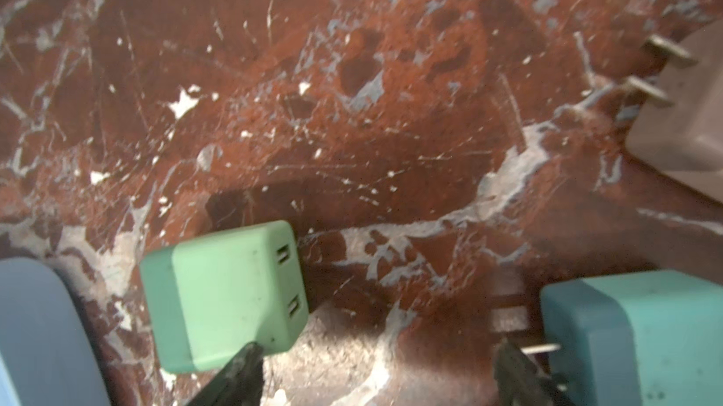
If a divider were set up midway between the light blue square socket hub at (654, 357) and the green cube plug at (223, 286), which compartment would the light blue square socket hub at (654, 357) end up in, from the camera's view: right or left? -> right
To slide the light blue square socket hub at (654, 357) toward the green cube plug at (223, 286), which way should I push it, left or right, from the camera's view? -> left
